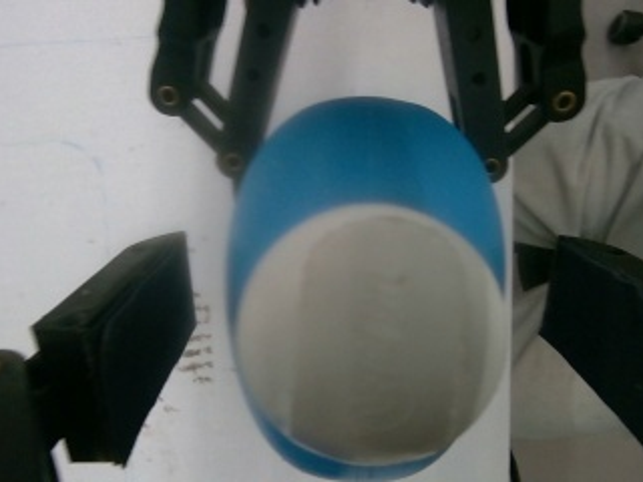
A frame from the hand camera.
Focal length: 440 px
Along the viewing direction, how far away is the spot at pixel [81, 61]?
(a) 32 cm
(b) 58 cm
(a) 32 cm
the spot at pixel [131, 266] or the spot at pixel [364, 105] nearer to camera
(a) the spot at pixel [131, 266]
(b) the spot at pixel [364, 105]
(b) the spot at pixel [364, 105]
Relative to the camera, is the spot at pixel [17, 370] farther off than the spot at pixel [7, 29]?
(a) Yes
(b) No
(b) No
I want to know how far the spot at pixel [57, 344] is from the camera.
(a) 12 cm
(b) 8 cm
(b) 8 cm
The spot at pixel [611, 99] is how far from the camera?
(a) 12 cm
(b) 22 cm
(c) 41 cm
(c) 41 cm
